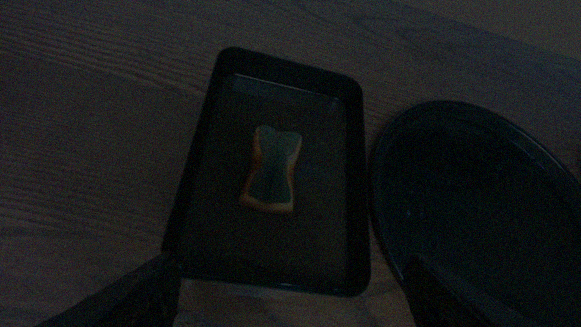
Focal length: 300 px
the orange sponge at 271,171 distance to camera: 11.8 inches.
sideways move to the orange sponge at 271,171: Left: 0.8 inches.
